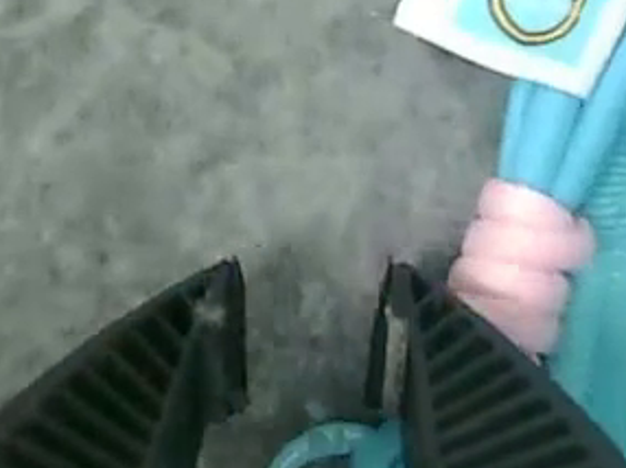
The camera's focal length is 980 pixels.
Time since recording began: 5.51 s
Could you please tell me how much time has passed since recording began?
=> 5.51 s
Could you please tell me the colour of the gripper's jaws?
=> Black or dark grey
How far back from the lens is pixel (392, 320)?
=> It's about 116 mm away.
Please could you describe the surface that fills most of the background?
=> A mottled grey surface
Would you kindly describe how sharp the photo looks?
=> The photo is rather blurry and low in detail.
